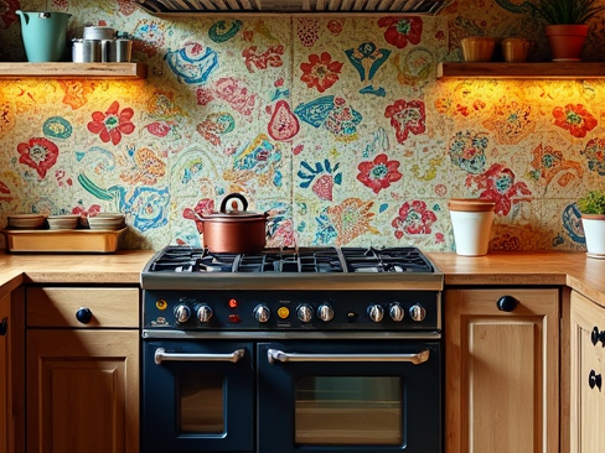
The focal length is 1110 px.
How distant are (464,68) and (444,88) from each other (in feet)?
0.73

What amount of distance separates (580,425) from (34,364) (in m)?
1.69

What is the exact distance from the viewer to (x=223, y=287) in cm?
340

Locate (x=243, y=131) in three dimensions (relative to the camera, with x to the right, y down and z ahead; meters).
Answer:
(-0.22, -0.35, 4.04)

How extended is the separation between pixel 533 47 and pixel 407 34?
460 millimetres

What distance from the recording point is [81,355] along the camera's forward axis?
3.45m

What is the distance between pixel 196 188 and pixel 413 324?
3.46ft

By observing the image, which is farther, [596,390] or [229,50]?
[229,50]

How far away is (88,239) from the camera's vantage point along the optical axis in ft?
12.7

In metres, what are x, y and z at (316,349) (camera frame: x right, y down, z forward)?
(0.04, 0.38, 3.43)

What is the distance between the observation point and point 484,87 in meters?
4.05

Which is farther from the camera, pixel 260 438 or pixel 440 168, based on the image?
pixel 440 168

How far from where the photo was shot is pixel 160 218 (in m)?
4.07

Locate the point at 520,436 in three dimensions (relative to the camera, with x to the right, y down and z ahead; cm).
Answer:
(68, 66, 351)

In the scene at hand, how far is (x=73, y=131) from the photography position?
404 centimetres

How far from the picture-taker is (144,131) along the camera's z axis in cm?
405

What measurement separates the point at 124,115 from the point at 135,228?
418 millimetres

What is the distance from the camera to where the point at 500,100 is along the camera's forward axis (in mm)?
4060

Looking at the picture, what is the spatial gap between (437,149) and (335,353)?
39.8 inches

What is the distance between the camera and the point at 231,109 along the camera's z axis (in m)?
4.04
